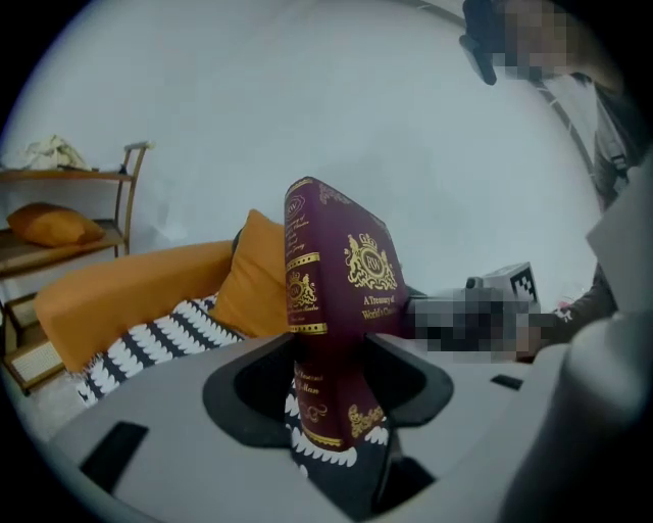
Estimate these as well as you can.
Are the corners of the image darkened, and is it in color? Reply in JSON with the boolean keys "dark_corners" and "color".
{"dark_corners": true, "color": true}
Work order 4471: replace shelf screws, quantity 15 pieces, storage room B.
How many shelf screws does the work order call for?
The work order calls for 15 pieces.
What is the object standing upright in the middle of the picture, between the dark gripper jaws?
A maroon book with gold decoration
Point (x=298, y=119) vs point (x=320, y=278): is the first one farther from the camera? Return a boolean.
True
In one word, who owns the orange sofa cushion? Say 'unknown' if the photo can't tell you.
Unknown
